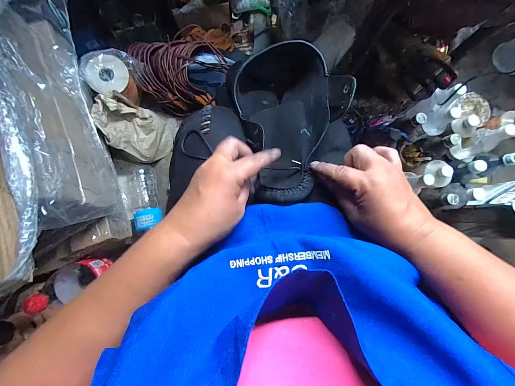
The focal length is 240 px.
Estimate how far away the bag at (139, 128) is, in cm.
66.4
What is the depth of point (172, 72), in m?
0.665
